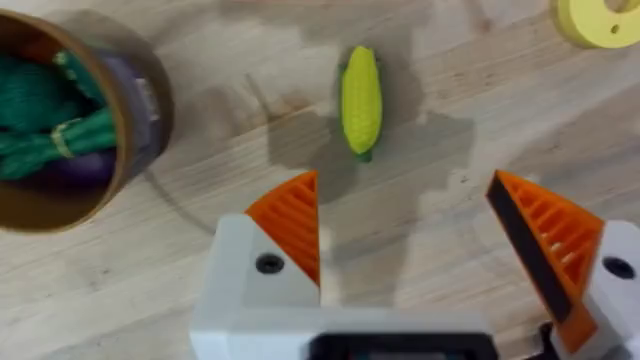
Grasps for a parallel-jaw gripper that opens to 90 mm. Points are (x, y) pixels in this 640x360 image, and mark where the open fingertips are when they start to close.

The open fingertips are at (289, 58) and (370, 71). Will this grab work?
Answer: No

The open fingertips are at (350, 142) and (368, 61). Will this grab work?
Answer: No

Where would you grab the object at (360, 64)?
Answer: [[329, 106], [389, 105]]

